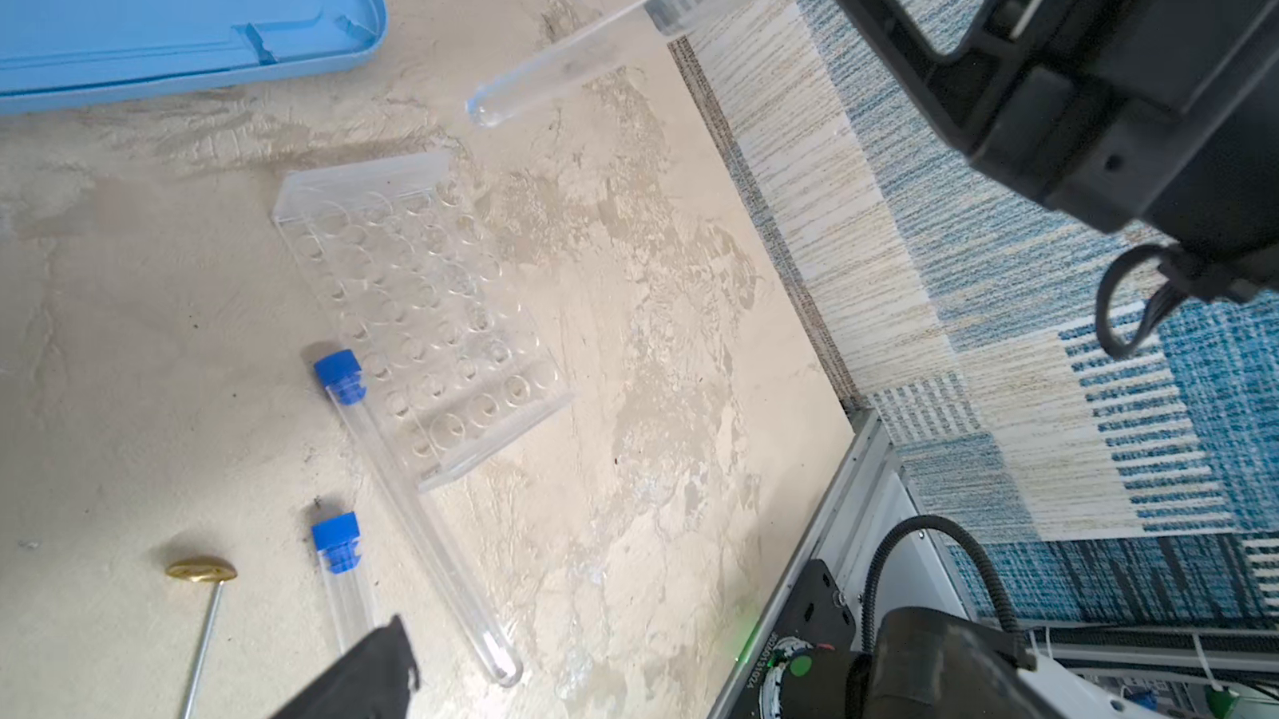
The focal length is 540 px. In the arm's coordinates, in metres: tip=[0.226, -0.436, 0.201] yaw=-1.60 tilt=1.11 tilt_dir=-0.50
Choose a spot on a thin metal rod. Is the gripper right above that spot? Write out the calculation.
Thin metal rod: at (217, 583)
Spot straight below the gripper: (354, 652)
Gap right in the picture ≈ -0.051 m
Gap up in the picture ≈ 0.022 m
Picture right, in the arm's axes = (cos(yaw), sin(yaw)) = (cos(-1.60), sin(-1.60)) = (-0.029, -1.000)
Picture up, in the arm's axes = (-sin(yaw), cos(yaw)) = (1.000, -0.029)
Move = gap right * picture right + gap up * picture up = -0.051 * (-0.029, -1.000) + 0.022 * (1.000, -0.029) = (0.023, 0.050) m
Target = tip + move = (0.226, -0.436) + (0.023, 0.050) = (0.249, -0.386) m
Distance to move = sqrt(0.023^2 + 0.050^2) = 0.055 m
Lined up (within 0.02 m)? 0.055 >= 0.02, so no
